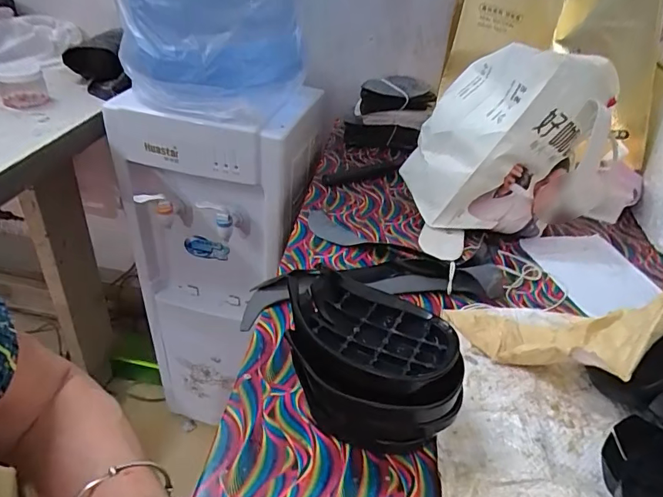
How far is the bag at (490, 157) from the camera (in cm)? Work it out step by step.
Edge pixels: (400, 171), (611, 120)
Actual size ≈ 28.0 cm
Apparent size = √((611 − 400)² + (171 − 120)²) = 217 px
Focal length ≈ 460 px
Depth = focal length × actual size ÷ apparent size = 460 × 28.0 ÷ 217 = 59.4 cm
